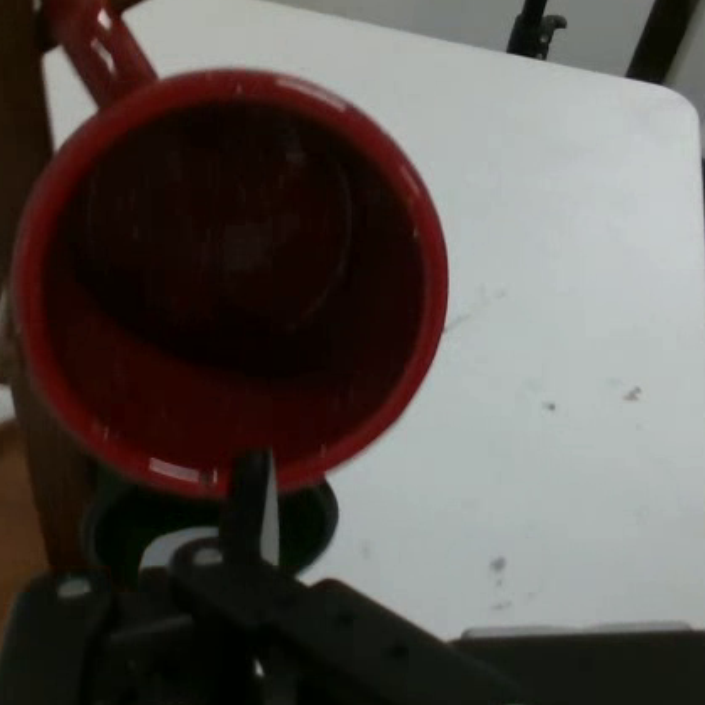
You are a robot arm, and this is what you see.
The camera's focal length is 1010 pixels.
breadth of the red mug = 0.097 m.
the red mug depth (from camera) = 0.314 m.
